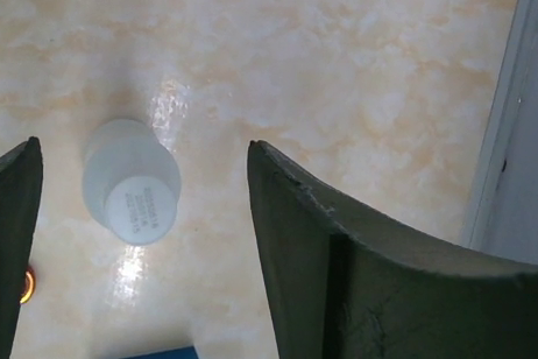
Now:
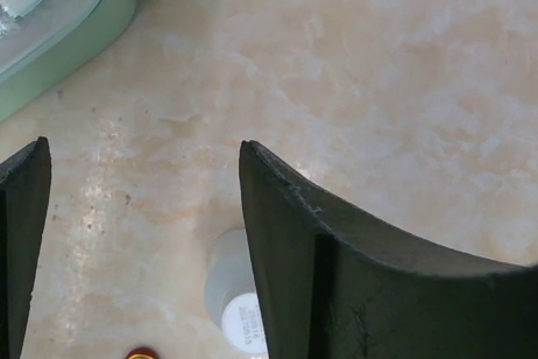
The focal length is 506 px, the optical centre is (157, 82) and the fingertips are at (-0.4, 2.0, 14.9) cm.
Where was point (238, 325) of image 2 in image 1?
[124, 214]
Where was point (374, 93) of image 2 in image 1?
out of view
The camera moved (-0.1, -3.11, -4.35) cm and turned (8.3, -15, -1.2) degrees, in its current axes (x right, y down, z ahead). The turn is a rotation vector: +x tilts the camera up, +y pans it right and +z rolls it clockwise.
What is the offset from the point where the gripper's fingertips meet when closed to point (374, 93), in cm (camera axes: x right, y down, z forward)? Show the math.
Match in image 1: out of view, so can't triangulate
Depth by eye ≈ 32.3 cm
Right of the camera = (x - centre x) · depth / focal length = (374 - 157) · 32.3 / 506 = 13.9 cm
Down from the camera = (y - centre y) · depth / focal length = (93 - 82) · 32.3 / 506 = 0.7 cm
From the fingertips = (right, down, depth) - fingertips = (13.9, 0.7, 32.3) - (-0.4, 2.0, 14.9) = (14.3, -1.3, 17.4) cm
Between the fingers? no
